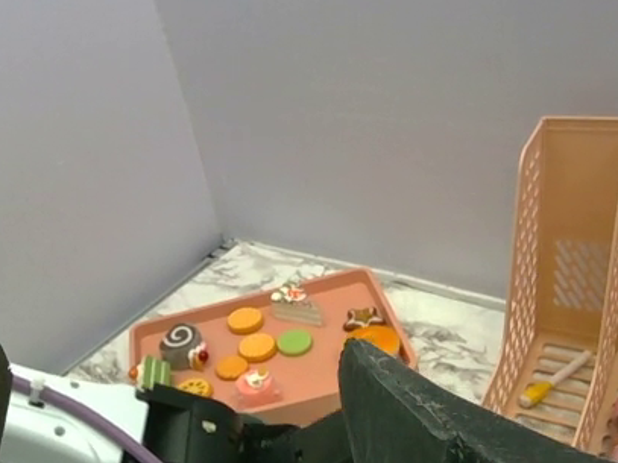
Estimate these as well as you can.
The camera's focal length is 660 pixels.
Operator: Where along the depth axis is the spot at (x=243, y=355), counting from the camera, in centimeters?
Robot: 82.6 centimeters
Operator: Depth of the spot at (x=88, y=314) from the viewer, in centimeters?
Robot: 97.2 centimeters
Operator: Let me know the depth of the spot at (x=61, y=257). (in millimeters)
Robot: 914 millimeters
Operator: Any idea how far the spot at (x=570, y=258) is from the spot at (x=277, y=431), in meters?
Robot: 0.459 meters
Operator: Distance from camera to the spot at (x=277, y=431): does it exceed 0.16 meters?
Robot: Yes
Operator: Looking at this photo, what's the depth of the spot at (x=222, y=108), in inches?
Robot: 40.1 inches
